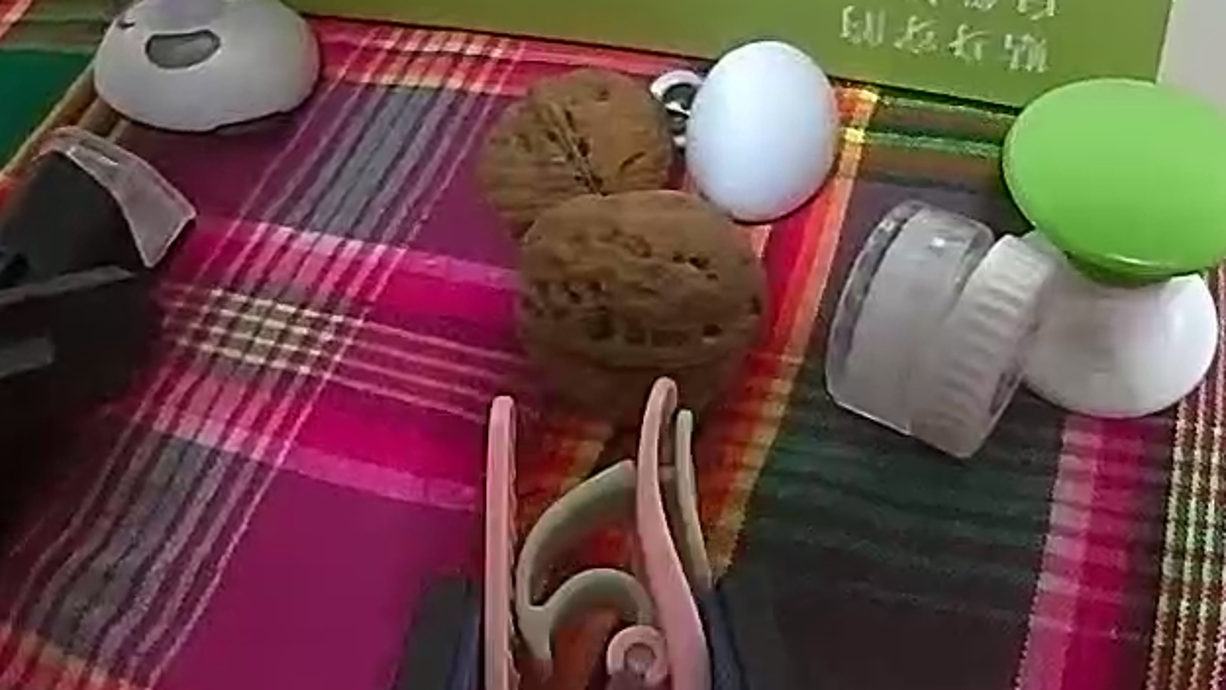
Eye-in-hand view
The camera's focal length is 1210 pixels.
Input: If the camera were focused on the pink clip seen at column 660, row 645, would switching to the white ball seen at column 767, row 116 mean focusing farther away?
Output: yes
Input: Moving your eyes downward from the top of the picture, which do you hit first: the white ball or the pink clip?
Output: the white ball
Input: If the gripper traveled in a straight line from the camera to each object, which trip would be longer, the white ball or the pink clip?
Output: the white ball
